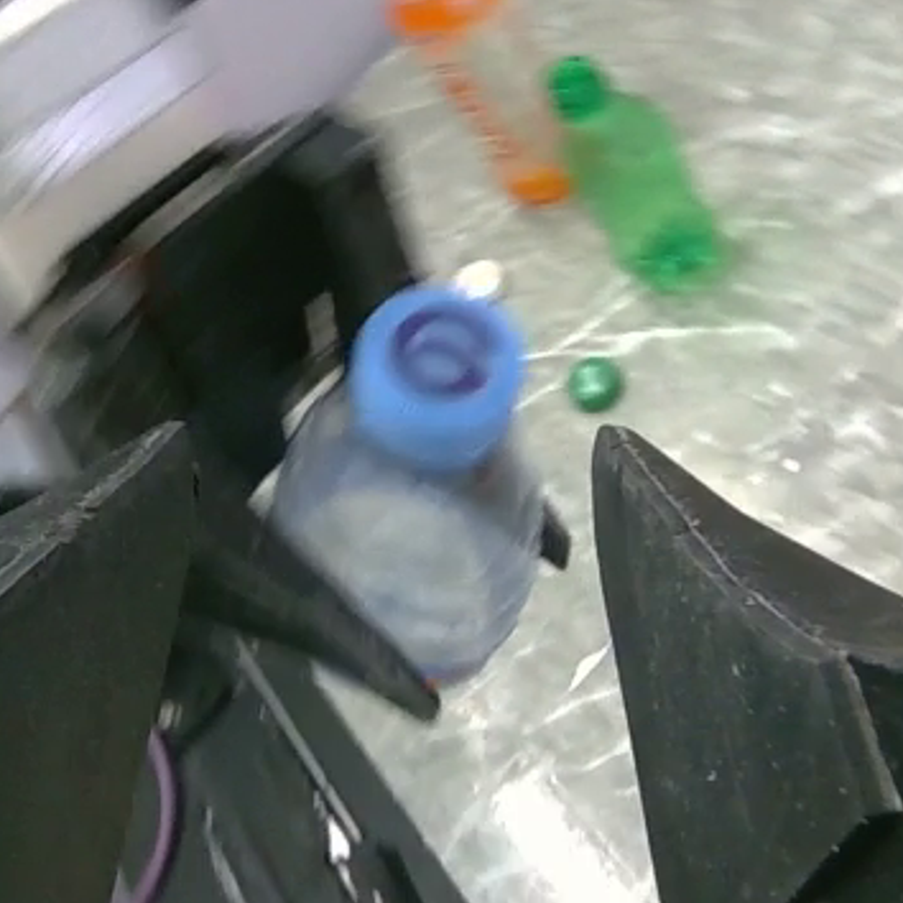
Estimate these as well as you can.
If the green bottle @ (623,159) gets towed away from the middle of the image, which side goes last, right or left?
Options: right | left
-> left
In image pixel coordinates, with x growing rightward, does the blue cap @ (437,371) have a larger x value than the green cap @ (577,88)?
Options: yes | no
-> no
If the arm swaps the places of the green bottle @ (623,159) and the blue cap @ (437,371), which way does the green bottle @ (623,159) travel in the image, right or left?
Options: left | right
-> left
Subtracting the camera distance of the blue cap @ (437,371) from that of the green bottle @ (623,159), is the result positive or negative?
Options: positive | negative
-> positive
